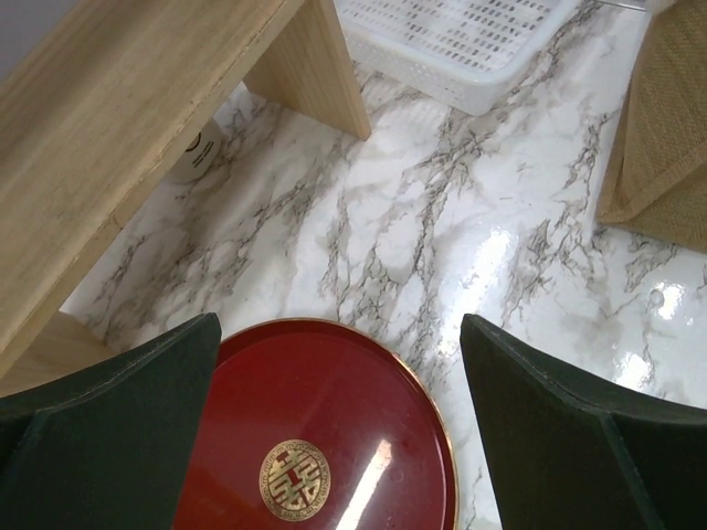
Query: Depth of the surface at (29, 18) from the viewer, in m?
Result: 0.411
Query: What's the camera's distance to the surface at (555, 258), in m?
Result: 0.428
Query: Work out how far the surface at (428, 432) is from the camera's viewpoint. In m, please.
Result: 0.393
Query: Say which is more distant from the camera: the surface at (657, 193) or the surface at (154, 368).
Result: surface at (657, 193)
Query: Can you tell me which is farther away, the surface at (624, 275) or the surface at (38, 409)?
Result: surface at (624, 275)
